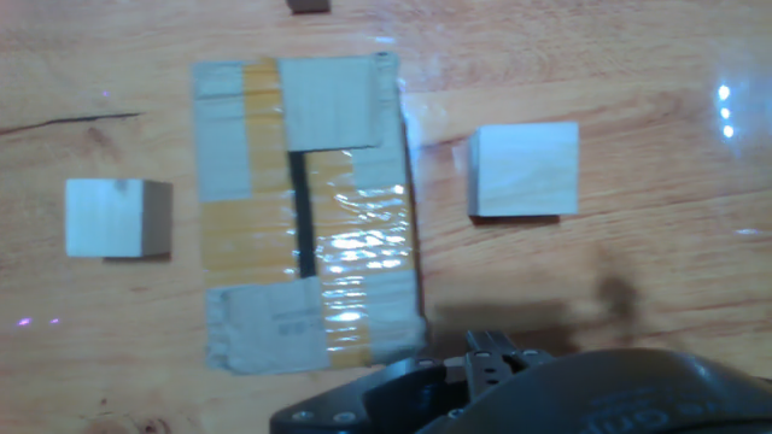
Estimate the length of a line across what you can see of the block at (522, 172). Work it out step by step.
True span ≈ 5.6 cm
Endpoints: (522, 124), (522, 216)
Span in pixels = 216 - 124 = 92 px
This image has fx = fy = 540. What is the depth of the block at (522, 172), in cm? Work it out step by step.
Depth = focal length × true span / span in pixels = 540 × 5.6 / 92 = 32.9 cm
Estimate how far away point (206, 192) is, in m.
0.286
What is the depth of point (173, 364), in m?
0.399
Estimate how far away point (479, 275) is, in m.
0.398
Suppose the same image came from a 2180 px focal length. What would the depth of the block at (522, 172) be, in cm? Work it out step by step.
Depth = focal length × true span / span in pixels = 2180 × 5.6 / 92 = 132.7 cm
